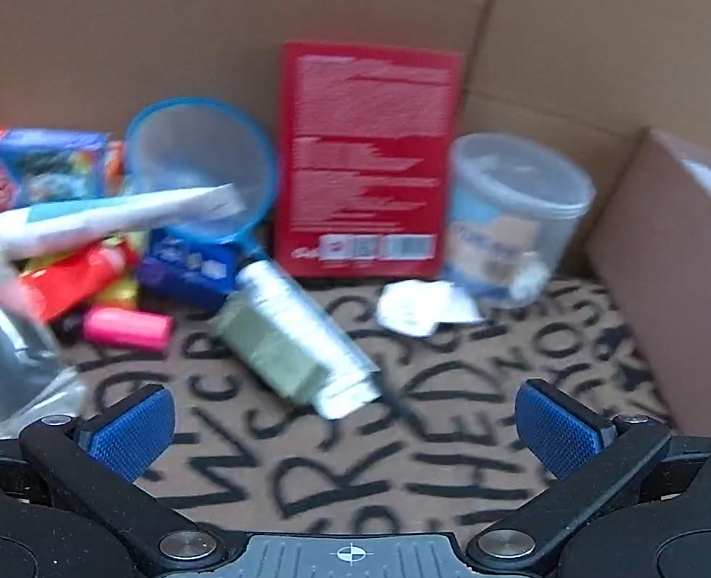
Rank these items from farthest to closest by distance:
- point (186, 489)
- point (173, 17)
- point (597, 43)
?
point (597, 43)
point (173, 17)
point (186, 489)

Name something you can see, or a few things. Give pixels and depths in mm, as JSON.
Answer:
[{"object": "lettered mat", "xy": [340, 484], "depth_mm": 229}]

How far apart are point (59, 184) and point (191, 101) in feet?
0.339

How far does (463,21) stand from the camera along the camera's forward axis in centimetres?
30.5

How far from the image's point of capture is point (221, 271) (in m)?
0.296

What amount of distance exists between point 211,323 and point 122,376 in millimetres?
61

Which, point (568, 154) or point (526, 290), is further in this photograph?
point (568, 154)

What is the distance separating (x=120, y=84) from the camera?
304 mm

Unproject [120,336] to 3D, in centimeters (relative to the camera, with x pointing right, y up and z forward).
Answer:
(-11.8, -2.5, 25.4)

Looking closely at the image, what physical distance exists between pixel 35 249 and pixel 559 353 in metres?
0.311

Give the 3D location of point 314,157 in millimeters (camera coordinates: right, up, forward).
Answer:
(-23, 73, 295)

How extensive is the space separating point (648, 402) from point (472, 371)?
12.7 centimetres

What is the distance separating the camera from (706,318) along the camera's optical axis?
280 millimetres

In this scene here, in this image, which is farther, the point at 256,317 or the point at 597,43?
the point at 597,43

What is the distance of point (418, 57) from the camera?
0.927ft

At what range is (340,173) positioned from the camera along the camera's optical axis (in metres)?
0.301

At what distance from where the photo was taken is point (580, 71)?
32.7cm

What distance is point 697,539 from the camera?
53 mm
